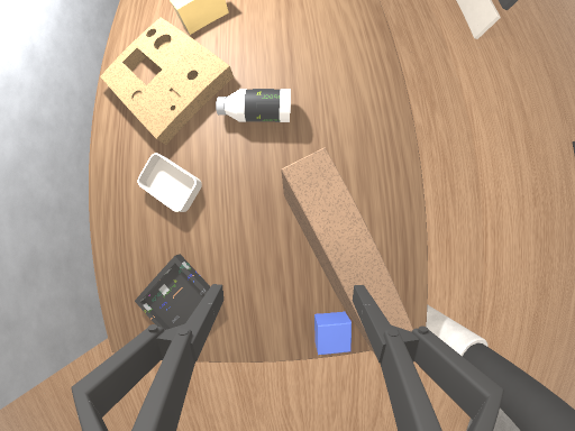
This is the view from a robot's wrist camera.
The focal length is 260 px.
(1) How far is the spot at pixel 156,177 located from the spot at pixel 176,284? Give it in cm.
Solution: 18.3 centimetres
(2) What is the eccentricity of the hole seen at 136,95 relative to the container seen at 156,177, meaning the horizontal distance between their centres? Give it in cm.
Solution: 16.9 centimetres
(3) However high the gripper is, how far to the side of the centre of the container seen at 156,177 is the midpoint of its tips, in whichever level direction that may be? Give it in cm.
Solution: 21.8 centimetres
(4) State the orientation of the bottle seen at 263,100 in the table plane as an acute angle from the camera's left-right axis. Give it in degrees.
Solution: 2 degrees
